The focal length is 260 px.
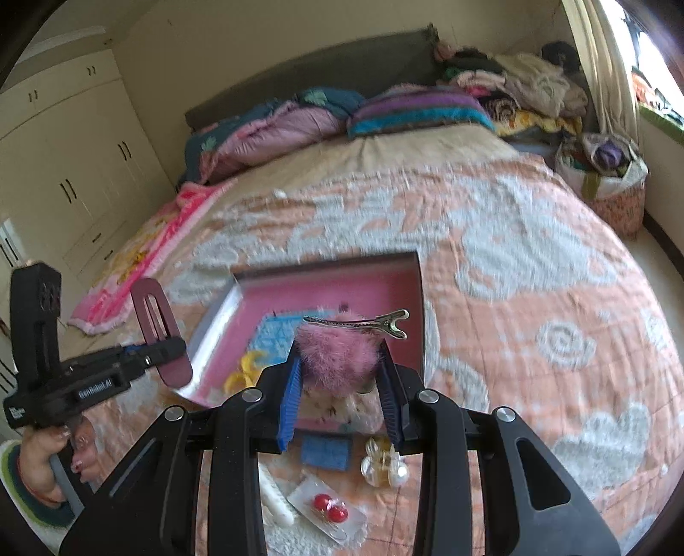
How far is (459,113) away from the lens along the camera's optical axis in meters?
0.83

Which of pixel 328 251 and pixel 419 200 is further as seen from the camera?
pixel 419 200

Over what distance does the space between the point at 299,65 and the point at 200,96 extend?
101.1 cm

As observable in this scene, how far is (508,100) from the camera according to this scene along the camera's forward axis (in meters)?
0.94

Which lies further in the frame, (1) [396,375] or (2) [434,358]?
(2) [434,358]

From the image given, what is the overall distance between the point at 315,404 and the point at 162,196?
299.3 cm

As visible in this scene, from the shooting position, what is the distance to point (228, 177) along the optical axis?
1.25 metres

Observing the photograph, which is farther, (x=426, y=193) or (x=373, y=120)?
(x=373, y=120)

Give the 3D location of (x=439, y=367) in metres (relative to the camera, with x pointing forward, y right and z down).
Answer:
(0.239, 0.099, 0.086)

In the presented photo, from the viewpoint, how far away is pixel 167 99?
1673mm

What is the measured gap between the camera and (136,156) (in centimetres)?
186.8

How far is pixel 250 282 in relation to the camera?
0.42 meters

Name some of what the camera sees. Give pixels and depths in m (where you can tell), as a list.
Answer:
- tufted peach bedspread [534,299]: 0.250 m
- fluffy pink pom-pom clip [337,355]: 0.102 m
- toothed metal alligator clasp [364,322]

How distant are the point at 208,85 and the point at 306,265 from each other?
240.4 cm

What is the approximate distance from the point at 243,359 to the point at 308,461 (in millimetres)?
160

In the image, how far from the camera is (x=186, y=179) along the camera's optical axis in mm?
1272

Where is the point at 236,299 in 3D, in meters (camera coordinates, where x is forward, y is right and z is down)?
(0.416, -0.173, 0.030)

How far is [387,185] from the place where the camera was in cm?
57.5
